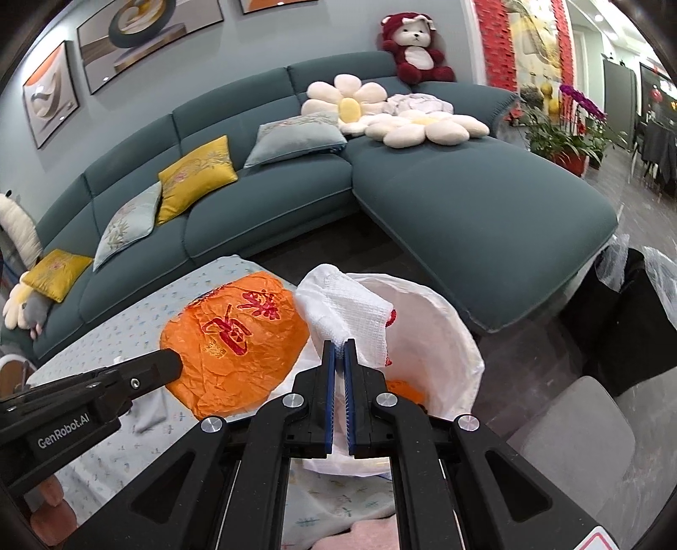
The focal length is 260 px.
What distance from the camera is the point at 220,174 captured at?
38.35 inches

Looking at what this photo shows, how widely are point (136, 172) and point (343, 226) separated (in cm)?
129.1

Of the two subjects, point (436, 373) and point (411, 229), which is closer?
point (436, 373)

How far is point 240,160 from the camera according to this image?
1.186 metres

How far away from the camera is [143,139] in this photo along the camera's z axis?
1.030 meters

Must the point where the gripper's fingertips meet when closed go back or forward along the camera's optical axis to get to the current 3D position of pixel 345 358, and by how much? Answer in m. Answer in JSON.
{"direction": "back", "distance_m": 0.019}

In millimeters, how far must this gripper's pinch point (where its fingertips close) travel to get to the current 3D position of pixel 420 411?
61

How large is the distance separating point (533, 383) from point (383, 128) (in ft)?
3.515

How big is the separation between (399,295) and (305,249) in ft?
3.130

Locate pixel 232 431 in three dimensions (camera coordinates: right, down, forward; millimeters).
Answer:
(-35, 47, 70)

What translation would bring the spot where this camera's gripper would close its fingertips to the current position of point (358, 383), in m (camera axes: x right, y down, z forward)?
(0.006, 0.000, -0.037)

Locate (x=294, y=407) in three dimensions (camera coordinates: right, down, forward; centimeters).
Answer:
(-1.4, 3.9, 7.7)

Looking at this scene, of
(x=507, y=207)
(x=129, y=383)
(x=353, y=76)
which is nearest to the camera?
(x=129, y=383)

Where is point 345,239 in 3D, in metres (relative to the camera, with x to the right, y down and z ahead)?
(0.026, -0.221, 1.260)

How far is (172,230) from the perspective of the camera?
2.980 ft

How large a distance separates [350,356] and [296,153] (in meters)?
1.062

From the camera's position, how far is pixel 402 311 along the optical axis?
38.2cm

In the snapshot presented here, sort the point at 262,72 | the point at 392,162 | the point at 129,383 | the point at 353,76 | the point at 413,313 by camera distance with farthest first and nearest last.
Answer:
the point at 353,76
the point at 262,72
the point at 392,162
the point at 413,313
the point at 129,383

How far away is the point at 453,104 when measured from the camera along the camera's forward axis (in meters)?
1.091

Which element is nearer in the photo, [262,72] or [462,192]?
[462,192]

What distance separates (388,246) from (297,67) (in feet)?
3.940

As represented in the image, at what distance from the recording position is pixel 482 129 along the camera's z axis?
0.778 meters

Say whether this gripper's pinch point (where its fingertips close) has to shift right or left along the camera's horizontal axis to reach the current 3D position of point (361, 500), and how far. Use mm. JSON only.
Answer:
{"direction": "right", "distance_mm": 26}

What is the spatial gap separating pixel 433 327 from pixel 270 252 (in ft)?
3.545

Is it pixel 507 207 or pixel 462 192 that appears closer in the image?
pixel 507 207

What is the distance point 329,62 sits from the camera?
115.4 centimetres

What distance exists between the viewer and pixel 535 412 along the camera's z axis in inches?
21.53
